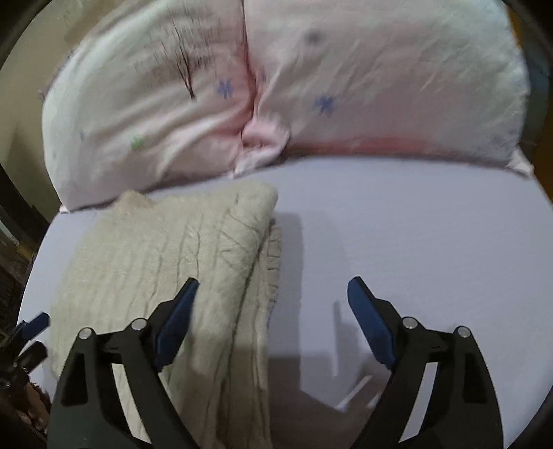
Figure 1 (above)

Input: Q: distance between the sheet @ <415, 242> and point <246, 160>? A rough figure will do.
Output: 20 centimeters.
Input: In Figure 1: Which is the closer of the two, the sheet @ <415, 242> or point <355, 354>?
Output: Point <355, 354>.
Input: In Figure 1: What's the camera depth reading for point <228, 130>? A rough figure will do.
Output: 23 centimeters.
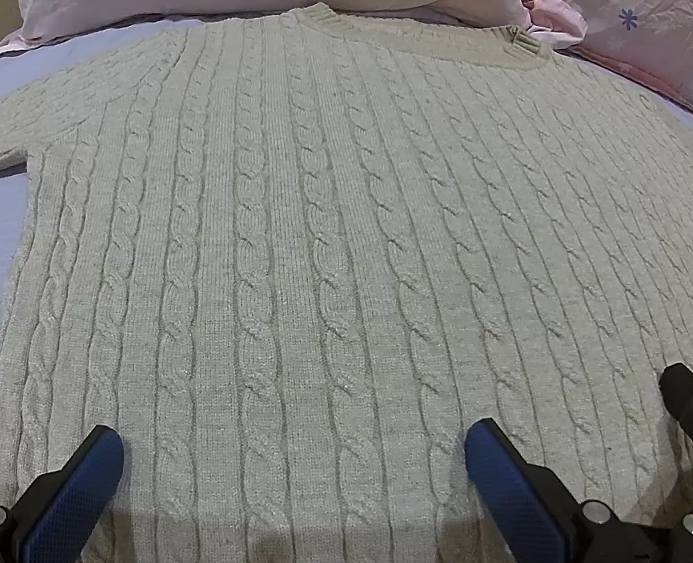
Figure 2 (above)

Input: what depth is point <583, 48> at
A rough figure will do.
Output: 34 centimeters.
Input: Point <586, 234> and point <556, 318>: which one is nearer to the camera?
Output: Point <556, 318>.
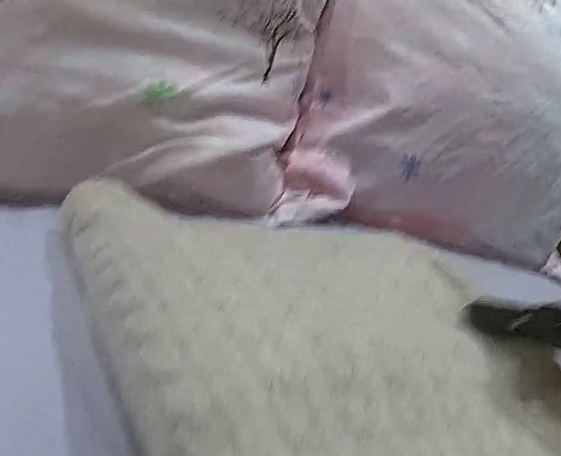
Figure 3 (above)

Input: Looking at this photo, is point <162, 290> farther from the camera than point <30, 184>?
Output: No.
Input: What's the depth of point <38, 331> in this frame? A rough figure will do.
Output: 22 centimeters.
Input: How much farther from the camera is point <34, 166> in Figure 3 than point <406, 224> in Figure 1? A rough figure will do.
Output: 11 centimeters.
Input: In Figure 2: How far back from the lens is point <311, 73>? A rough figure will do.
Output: 23 centimeters.
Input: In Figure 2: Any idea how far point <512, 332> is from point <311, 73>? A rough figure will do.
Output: 19 centimeters.
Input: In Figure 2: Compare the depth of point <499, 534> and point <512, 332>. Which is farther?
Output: Point <512, 332>.
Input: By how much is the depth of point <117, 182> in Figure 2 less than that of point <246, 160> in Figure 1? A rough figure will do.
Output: 8 centimeters.
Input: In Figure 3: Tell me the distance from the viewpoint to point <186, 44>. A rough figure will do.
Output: 29 centimeters.
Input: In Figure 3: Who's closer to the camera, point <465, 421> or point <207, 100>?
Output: Point <465, 421>.
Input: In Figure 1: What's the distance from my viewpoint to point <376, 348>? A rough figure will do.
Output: 7 centimeters.
